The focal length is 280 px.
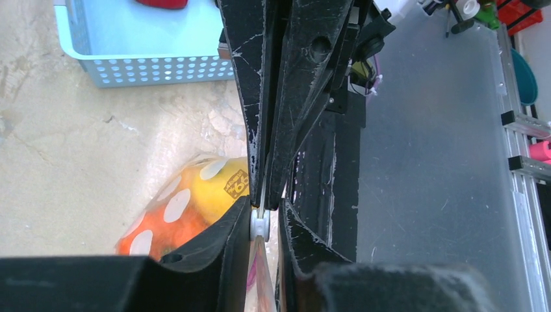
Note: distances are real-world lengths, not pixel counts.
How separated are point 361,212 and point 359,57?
24.5 centimetres

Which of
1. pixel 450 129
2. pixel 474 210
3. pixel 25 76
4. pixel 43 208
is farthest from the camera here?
pixel 450 129

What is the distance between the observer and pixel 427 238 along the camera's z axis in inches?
19.12

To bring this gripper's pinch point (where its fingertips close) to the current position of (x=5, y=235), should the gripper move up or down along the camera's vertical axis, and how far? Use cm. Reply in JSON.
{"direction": "down", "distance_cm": 5.9}

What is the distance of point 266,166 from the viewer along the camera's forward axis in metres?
0.131

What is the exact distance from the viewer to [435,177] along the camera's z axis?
53.2cm

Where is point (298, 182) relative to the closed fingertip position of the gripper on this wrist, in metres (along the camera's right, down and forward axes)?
(0.037, 0.015, 0.284)

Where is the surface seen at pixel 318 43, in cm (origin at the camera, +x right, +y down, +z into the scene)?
(1.5, -4.3, 10.6)

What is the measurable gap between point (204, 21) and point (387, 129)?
0.371 meters

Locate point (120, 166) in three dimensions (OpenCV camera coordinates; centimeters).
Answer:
(-20.1, 1.1, 35.3)

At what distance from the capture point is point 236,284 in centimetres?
9.0

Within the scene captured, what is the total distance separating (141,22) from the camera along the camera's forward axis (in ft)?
1.354

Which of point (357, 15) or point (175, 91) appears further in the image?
point (175, 91)

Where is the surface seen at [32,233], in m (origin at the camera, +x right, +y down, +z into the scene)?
(-0.270, 0.083, 0.304)

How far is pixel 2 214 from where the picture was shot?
0.981 ft

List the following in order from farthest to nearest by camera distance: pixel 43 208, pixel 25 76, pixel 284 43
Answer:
1. pixel 25 76
2. pixel 43 208
3. pixel 284 43

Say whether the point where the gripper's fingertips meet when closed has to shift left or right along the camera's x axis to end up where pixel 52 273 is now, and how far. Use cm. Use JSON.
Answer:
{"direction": "left", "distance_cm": 1.9}

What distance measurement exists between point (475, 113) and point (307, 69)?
68.4 cm

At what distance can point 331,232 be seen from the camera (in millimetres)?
424

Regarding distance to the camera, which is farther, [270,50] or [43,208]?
[43,208]

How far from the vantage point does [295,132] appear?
0.406 ft

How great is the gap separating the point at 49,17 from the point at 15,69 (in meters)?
0.087

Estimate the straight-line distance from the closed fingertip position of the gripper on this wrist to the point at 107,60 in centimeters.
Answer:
27.5

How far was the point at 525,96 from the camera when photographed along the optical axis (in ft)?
3.435

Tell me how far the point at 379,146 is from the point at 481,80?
39.2 cm

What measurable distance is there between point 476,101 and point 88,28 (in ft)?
2.523
